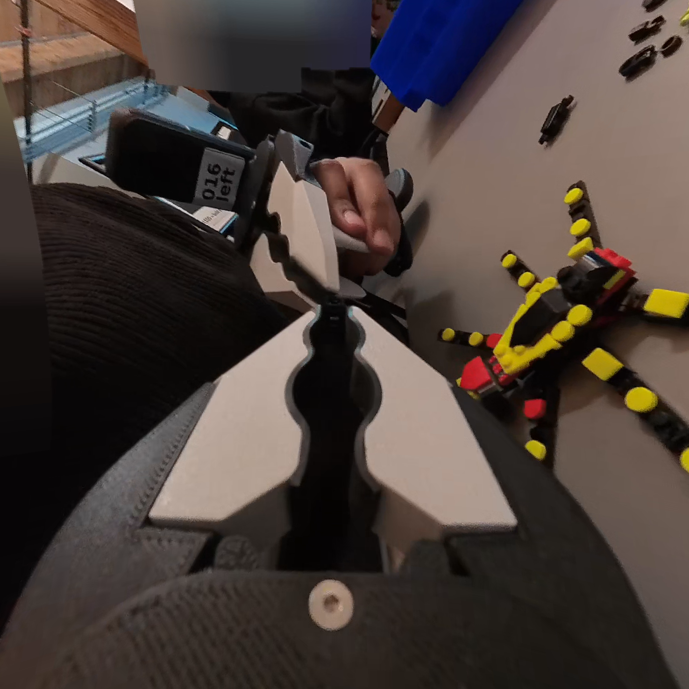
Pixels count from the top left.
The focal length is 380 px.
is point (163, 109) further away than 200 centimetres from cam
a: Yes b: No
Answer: a: Yes
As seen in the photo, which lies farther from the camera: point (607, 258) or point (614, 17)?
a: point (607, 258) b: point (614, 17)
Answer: b: point (614, 17)
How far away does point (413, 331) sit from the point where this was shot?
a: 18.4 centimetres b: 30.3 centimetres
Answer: b: 30.3 centimetres
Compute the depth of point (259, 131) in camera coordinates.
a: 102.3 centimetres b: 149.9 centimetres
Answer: a: 102.3 centimetres
